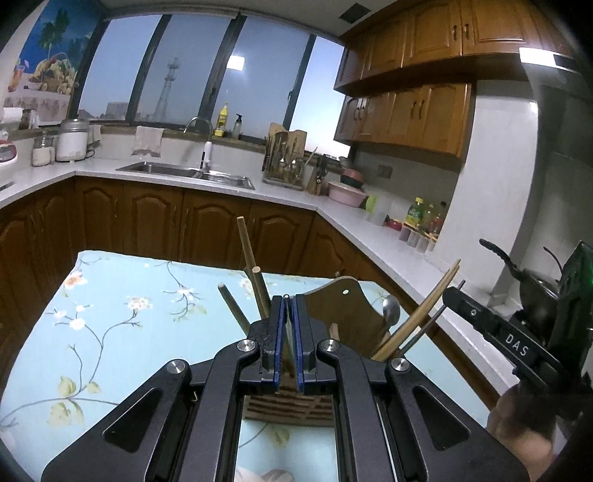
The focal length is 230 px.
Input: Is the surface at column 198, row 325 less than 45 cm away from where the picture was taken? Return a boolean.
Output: True
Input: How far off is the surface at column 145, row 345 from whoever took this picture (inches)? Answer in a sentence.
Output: In this image, the depth of the surface at column 145, row 345 is roughly 10.2 in.
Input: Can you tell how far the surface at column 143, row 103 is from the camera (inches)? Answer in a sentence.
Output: In this image, the depth of the surface at column 143, row 103 is roughly 51.9 in.
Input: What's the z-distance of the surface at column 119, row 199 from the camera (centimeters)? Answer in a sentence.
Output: From the viewpoint of this photo, the surface at column 119, row 199 is 96.2 cm away.
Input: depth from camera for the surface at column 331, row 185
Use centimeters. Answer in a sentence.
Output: In this image, the depth of the surface at column 331, row 185 is roughly 161.0 cm.
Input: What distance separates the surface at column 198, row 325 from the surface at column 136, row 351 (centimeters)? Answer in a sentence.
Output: The 3D distance between the surface at column 198, row 325 and the surface at column 136, row 351 comes to 11.5 cm.
